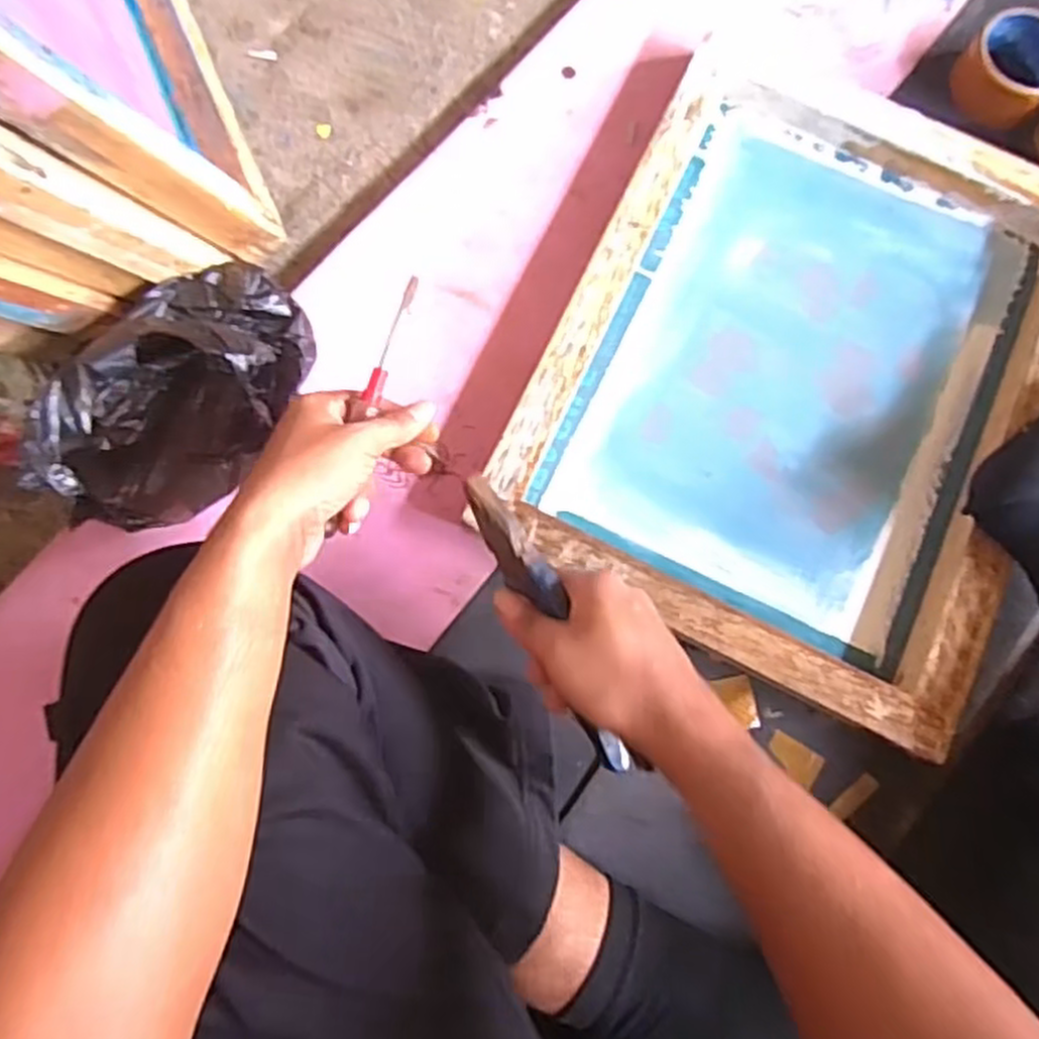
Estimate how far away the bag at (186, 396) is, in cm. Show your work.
Edges: (254, 265), (81, 519)
True span ≈ 22.3 cm
Apparent span = √((254 - 81)² + (519 - 265)²) = 307 px
Focal length ≈ 800 px
Distance from the camera = focal length × true span / apparent span = 800 × 22.3 / 307 = 58.1 cm
